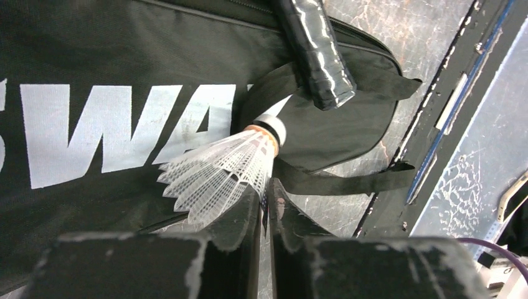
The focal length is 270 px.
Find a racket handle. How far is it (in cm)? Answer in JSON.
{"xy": [301, 14], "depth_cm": 14.8}
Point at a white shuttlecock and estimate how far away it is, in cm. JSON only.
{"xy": [208, 175], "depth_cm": 14.5}
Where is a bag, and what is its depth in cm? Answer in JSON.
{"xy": [129, 74], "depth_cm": 13.2}
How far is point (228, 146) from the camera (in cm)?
15.0
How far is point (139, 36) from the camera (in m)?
0.13
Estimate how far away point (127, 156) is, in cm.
14.6
